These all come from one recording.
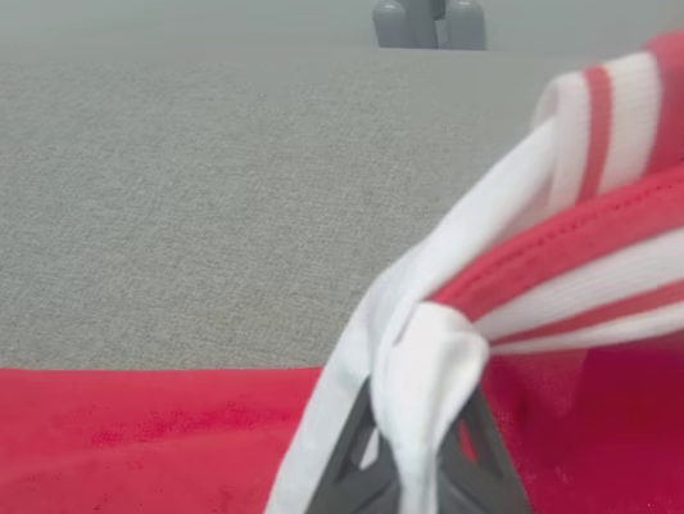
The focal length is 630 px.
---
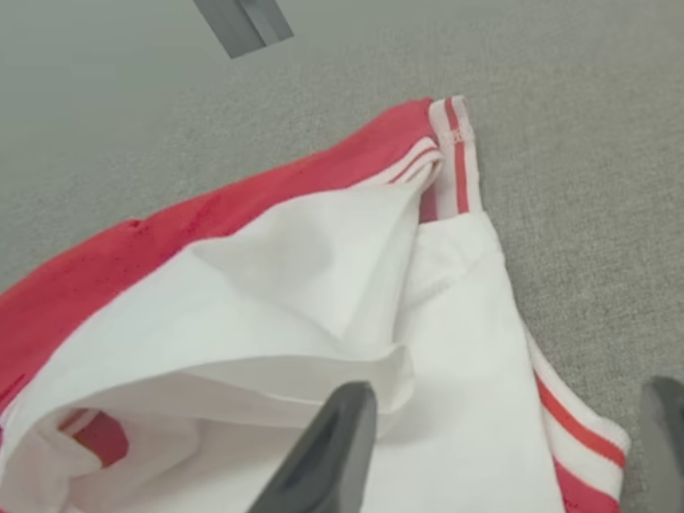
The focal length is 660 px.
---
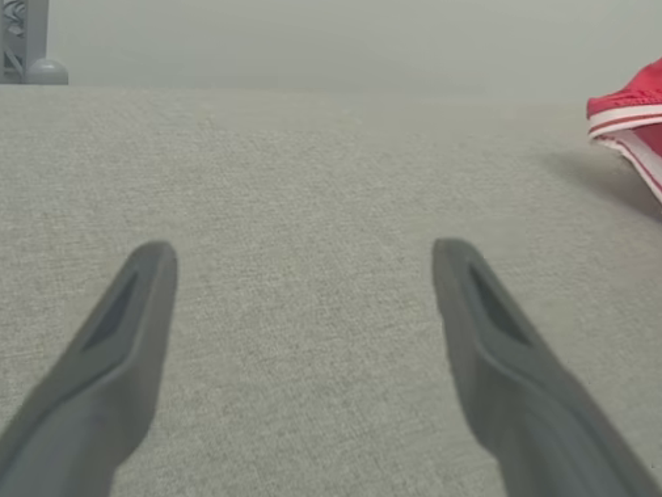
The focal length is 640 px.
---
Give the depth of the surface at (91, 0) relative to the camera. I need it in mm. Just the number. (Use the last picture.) 624
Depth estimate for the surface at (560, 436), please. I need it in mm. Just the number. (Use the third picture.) 69
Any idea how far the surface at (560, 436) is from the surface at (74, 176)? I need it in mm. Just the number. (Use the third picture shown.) 274
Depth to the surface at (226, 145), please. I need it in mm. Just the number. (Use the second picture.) 336
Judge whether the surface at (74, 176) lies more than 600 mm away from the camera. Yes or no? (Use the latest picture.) no
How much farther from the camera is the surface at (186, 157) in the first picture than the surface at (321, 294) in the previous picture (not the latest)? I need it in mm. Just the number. 207
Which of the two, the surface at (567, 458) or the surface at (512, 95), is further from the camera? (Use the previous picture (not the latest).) surface at (512, 95)
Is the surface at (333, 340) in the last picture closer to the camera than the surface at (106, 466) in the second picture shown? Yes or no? no
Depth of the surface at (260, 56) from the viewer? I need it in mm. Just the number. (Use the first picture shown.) 454
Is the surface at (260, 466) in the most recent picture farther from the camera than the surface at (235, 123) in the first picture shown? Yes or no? no
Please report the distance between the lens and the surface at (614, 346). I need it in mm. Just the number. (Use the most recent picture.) 304
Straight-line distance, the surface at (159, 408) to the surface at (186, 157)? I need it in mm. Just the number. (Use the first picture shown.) 169
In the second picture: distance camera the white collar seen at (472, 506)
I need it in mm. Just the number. 136
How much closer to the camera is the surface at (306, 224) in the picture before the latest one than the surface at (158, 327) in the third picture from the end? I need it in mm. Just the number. 110
